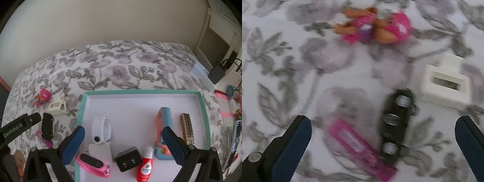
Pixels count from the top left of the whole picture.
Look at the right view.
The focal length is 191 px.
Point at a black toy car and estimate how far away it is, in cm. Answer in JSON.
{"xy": [394, 125], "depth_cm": 16.0}
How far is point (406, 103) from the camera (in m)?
0.165
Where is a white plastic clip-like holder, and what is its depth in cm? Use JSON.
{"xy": [446, 83], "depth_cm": 18.4}
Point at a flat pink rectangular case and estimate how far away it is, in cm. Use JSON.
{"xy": [361, 150], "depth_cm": 16.9}
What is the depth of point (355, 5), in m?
0.242
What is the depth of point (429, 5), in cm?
24.5
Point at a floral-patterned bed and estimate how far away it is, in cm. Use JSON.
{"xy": [259, 39], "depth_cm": 22.3}
